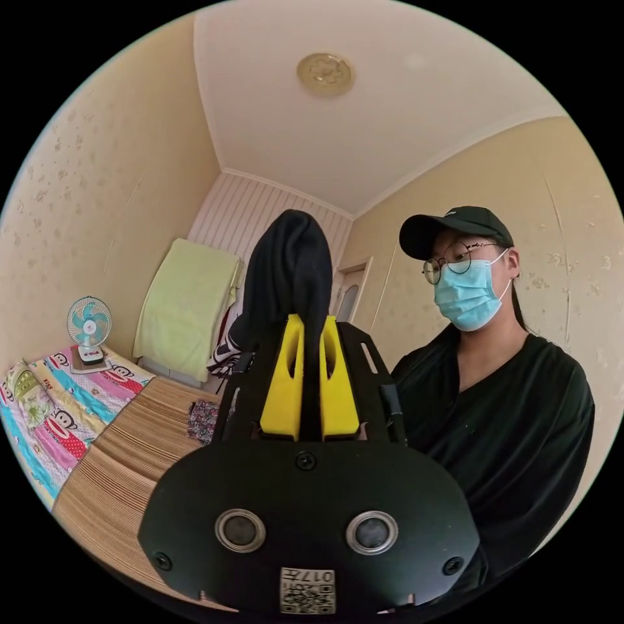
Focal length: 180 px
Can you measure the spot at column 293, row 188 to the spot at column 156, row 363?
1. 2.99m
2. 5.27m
1.
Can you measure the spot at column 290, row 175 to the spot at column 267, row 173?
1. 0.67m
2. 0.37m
2.
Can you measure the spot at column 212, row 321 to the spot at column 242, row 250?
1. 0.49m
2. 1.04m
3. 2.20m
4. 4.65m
2.
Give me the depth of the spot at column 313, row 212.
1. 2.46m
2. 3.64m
1.
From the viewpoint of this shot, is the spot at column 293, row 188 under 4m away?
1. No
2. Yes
2.
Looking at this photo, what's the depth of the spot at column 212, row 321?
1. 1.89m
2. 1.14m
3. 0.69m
1.
